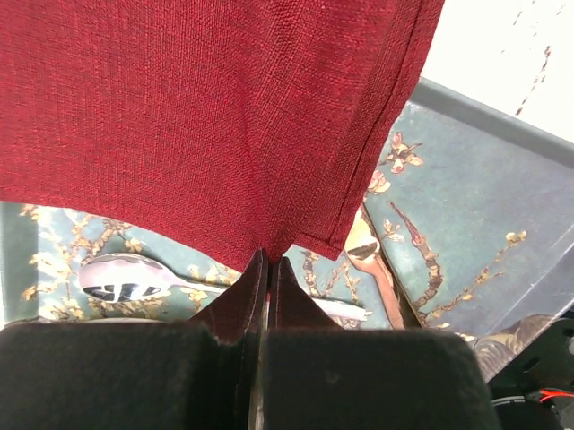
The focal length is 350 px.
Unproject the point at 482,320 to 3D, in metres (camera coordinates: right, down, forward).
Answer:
(0.123, 0.065, 0.222)

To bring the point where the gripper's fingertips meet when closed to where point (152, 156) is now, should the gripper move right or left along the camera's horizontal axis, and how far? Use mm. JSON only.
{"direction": "left", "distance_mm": 59}

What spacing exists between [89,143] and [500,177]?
7.88 inches

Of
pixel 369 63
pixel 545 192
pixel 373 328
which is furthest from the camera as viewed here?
pixel 373 328

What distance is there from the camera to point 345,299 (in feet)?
0.705

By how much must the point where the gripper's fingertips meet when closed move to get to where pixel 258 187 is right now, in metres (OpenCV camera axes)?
(-0.007, -0.033, 0.005)

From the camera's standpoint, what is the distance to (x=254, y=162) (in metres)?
0.150

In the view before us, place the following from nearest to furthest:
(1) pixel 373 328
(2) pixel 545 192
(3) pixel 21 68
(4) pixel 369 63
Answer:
(4) pixel 369 63 → (3) pixel 21 68 → (2) pixel 545 192 → (1) pixel 373 328

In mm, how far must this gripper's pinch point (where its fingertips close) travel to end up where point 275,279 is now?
39

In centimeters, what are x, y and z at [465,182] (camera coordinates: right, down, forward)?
(8.8, -1.9, 17.5)

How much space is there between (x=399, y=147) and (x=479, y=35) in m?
0.055

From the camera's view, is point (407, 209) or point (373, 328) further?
point (373, 328)

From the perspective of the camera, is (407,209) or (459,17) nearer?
(459,17)

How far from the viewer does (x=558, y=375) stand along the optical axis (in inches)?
9.78

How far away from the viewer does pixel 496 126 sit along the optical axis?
0.160m

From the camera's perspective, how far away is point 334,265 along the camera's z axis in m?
0.202

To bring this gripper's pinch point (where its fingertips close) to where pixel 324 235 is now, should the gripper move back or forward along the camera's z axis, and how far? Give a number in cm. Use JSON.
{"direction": "forward", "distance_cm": 3.4}

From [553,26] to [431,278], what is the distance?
13.2 cm

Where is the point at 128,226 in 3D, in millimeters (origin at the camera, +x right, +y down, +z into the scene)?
(-90, 4, 195)

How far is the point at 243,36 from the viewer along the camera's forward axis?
132 millimetres

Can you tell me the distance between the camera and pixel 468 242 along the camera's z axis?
0.632 feet

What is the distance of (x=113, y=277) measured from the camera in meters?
0.185

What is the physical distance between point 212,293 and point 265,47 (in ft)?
0.477

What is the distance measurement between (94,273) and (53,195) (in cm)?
4.5

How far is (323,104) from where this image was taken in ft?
0.433

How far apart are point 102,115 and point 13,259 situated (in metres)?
0.109
